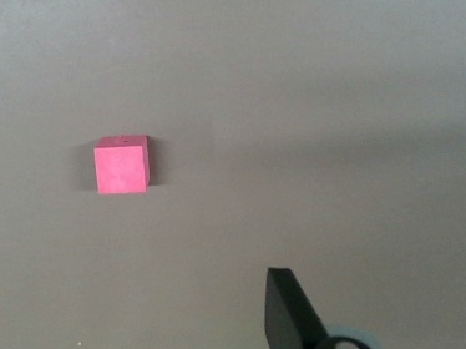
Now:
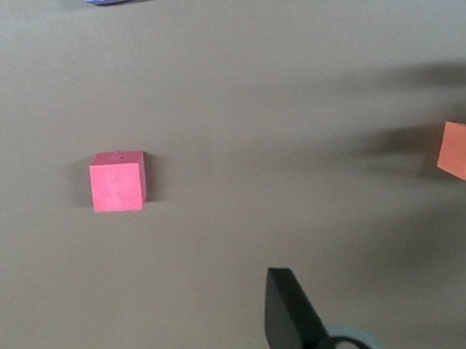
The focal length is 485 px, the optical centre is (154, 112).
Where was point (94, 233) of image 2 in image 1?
[97, 216]
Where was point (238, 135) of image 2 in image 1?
[240, 120]
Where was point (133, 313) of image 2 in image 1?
[136, 295]
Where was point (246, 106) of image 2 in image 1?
[248, 92]
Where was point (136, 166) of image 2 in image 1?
[140, 149]
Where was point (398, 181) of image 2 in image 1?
[397, 166]
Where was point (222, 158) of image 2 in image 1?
[224, 143]
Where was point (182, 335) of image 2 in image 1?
[183, 318]
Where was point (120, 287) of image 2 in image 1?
[123, 269]
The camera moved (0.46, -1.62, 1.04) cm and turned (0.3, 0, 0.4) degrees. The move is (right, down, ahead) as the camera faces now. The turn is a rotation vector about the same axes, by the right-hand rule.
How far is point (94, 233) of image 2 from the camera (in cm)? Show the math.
In image 1: (97, 216)
Lens distortion: small
Without the rotation = (97, 216) rotated by (-0.3, 0, -0.4) degrees = (98, 219)
Parallax in y = 219 - 233 = -14 px
Pixels from centre = 219 - 112 = 107 px
Depth = (focal length × move down - pixels from centre × move ahead) / parallax = (485 × (-1.62) - 107 × 1.04) / (-14) = (-785.7 - 111.28) / (-14) = -896.98 / (-14) = 64.1 cm
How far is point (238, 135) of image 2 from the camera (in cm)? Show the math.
In image 1: (240, 120)
Lens distortion: small
Without the rotation = (240, 120) rotated by (-0.3, 0, -0.4) degrees = (240, 122)
Parallax in y = 122 - 135 = -13 px
Pixels from centre = 122 - 112 = 10 px
Depth = (focal length × move down - pixels from centre × move ahead) / parallax = (485 × (-1.62) - 10 × 1.04) / (-13) = (-785.7 - 10.4) / (-13) = -796.1 / (-13) = 61.2 cm
